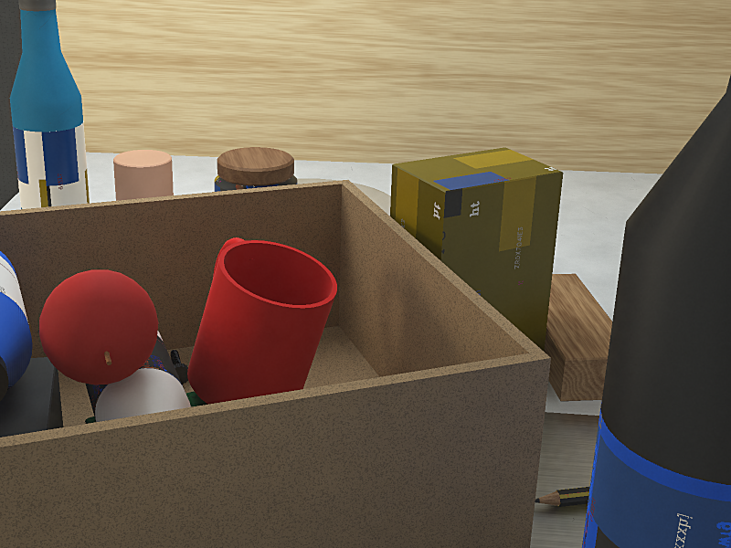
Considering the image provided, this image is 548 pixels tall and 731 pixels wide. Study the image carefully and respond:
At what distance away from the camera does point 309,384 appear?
0.749 metres

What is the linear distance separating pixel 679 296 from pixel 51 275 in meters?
0.492

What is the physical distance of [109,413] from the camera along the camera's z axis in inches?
22.84

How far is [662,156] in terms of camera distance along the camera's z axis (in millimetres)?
1231

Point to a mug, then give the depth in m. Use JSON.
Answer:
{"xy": [258, 328], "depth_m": 0.620}

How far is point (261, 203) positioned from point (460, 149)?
0.505 m

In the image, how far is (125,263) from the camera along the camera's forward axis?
0.754 m

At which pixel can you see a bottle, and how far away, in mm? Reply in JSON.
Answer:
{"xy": [47, 116], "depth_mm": 908}

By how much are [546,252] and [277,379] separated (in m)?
0.218

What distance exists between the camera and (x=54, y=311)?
1.822ft

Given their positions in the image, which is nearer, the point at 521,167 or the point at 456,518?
the point at 456,518

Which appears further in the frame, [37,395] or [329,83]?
[329,83]

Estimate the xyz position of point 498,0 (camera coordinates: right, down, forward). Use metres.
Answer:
(0.145, -0.299, 1.167)

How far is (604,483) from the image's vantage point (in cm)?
42.1

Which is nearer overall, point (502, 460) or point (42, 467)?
point (42, 467)

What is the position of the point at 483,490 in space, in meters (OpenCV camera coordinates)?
(0.062, 0.114, 0.563)

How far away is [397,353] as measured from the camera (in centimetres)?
72.5

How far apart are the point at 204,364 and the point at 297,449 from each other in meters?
0.156

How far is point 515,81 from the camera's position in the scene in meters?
1.202
